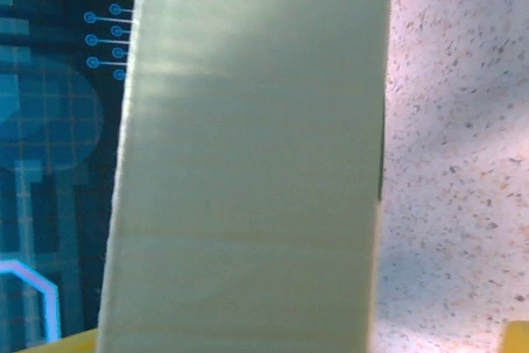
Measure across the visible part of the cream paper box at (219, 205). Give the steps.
True span ≈ 3.9 cm
Opposite edges: (114, 196), (377, 219)
Apparent span = sqrt((377 - 114)^2 + (219 - 196)^2) = 264 px
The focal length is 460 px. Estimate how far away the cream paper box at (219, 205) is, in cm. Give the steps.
Distance = focal length * true span / apparent span = 460 * 3.9 / 264 = 6.8 cm
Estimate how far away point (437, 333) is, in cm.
26.8
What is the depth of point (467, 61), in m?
0.239
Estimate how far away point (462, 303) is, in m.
0.251
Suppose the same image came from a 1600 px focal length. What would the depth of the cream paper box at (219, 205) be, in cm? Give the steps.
Distance = focal length * true span / apparent span = 1600 * 3.9 / 264 = 23.6 cm
